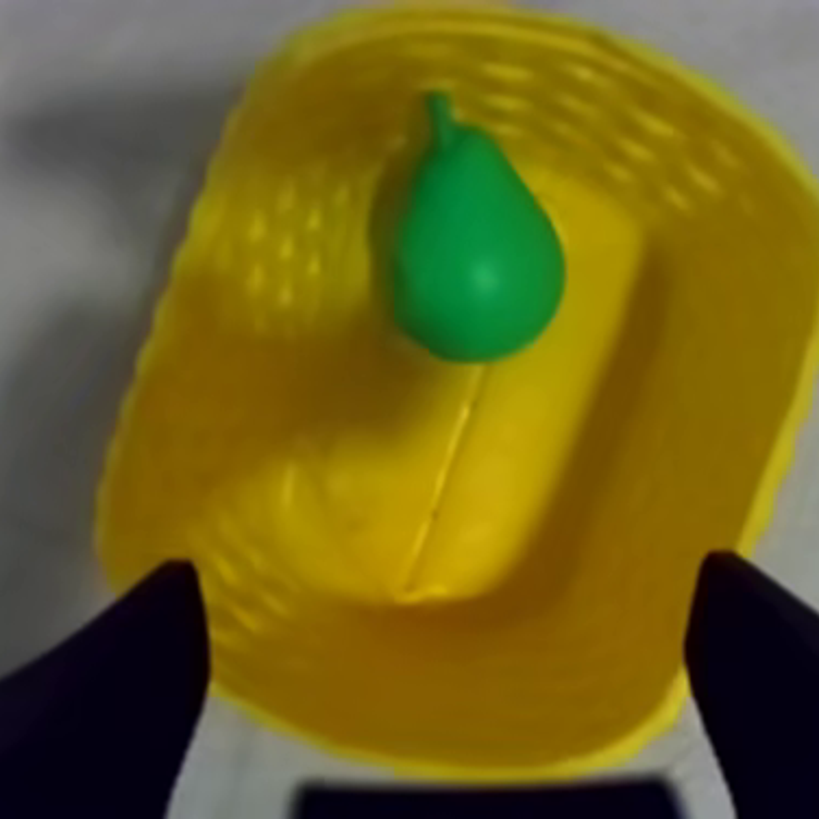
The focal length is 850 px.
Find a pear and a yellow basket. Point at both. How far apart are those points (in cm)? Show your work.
Pear: at (473, 247), depth ~ 26.2 cm
Yellow basket: at (722, 436), depth ~ 26.4 cm
Difference across the image ~ 10.1 cm
Depth difference = 26.4 - 26.2 = 0.2 cm
Distance = sqrt(difference across the image**2 + depth difference**2) = sqrt(10.1**2 + 0.2**2) = 10.1 cm
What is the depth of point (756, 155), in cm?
23.9
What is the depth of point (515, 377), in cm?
34.7
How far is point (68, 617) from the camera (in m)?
0.359
